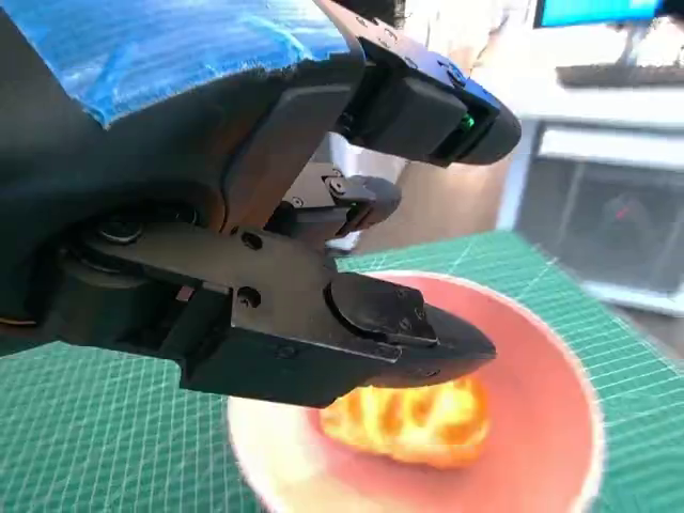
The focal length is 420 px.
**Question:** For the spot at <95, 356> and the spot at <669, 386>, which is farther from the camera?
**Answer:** spot at <95, 356>

